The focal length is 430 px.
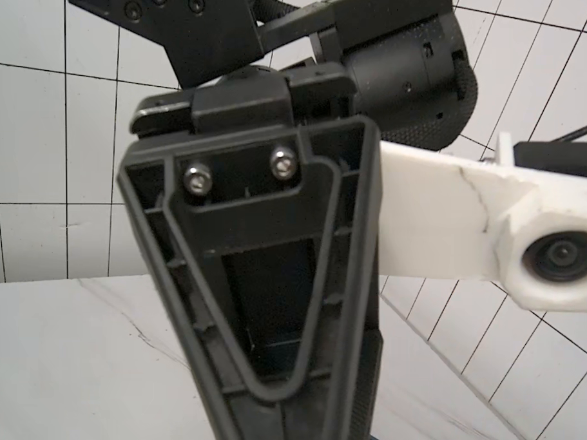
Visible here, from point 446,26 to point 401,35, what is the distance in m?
0.019

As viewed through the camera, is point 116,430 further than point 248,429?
Yes

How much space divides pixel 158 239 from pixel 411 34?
0.129 m

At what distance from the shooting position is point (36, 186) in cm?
59.6

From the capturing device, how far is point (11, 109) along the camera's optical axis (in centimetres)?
54.8

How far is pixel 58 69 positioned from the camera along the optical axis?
1.834 feet

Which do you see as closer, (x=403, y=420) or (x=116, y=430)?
(x=116, y=430)

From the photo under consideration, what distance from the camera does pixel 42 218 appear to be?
615 millimetres

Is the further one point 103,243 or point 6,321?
point 103,243

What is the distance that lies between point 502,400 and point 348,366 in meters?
0.650

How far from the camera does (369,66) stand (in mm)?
179

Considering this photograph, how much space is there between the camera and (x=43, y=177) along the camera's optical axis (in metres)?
0.597

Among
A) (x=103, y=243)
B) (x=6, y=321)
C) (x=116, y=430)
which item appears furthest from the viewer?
(x=103, y=243)

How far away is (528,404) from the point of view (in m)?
0.587

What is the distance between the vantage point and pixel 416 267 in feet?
0.446

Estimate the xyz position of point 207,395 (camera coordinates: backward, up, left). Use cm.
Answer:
(-8.5, -3.3, 1.7)

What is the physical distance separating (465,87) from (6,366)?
525 mm

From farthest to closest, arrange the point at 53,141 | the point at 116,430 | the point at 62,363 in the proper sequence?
the point at 53,141
the point at 62,363
the point at 116,430

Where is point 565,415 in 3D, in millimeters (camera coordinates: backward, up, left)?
(-546, -241, -356)

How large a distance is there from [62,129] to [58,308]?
22.2cm

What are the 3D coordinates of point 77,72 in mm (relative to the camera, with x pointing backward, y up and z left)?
(-569, 170, 274)

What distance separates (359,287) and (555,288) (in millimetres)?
72

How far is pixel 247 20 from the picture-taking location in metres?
0.177
